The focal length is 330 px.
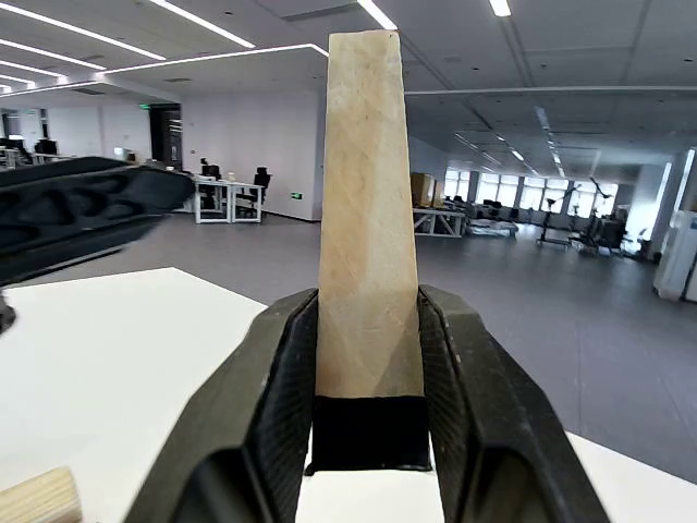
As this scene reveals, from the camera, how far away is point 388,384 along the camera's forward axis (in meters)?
0.085

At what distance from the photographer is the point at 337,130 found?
10.3 centimetres

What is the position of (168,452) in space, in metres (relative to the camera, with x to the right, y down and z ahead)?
(-0.035, 0.031, 0.059)

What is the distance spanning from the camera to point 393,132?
10.2 centimetres

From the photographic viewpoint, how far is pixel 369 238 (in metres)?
0.095

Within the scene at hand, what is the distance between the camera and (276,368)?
0.061m

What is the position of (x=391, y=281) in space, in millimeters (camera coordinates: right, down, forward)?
(8, 1, 92)

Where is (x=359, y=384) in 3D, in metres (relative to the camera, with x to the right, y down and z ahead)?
(-0.001, 0.027, 0.085)

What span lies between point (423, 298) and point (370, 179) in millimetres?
39

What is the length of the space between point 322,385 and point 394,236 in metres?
0.045

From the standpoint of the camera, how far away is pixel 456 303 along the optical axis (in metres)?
0.078

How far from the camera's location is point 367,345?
0.087 metres

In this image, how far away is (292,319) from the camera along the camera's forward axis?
0.244ft

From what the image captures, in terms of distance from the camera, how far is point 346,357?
87 mm

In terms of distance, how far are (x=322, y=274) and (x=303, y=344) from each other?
2.3 centimetres

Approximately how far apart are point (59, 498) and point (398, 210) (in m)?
0.269
